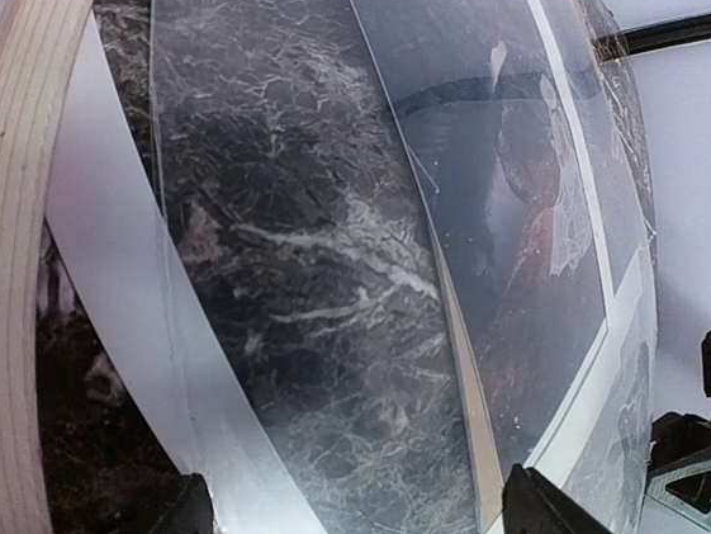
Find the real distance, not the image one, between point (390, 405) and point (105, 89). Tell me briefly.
Around 4.9 in, point to point.
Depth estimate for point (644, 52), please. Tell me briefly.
It's about 21.2 in away.
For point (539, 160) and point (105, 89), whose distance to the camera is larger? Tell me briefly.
The farther one is point (539, 160).
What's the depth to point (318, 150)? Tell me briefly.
That's 4.9 in.
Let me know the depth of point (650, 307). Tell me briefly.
The depth is 16.7 in.
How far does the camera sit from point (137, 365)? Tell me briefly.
Estimated at 3.4 in.
